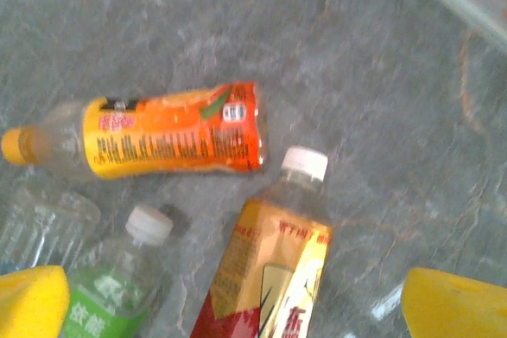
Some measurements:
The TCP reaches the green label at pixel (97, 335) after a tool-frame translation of nine centimetres left, thirteen centimetres down and eight centimetres forward.
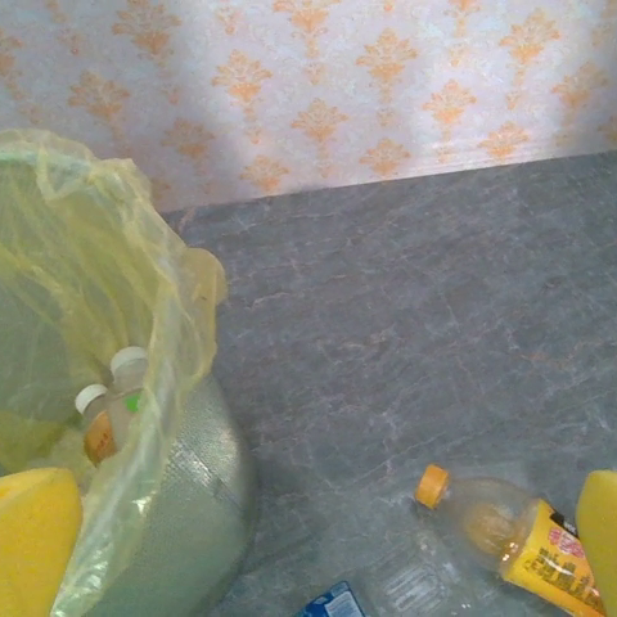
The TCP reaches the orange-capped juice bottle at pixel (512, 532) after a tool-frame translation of thirteen centimetres right, twenty-two centimetres down and eighteen centimetres forward.
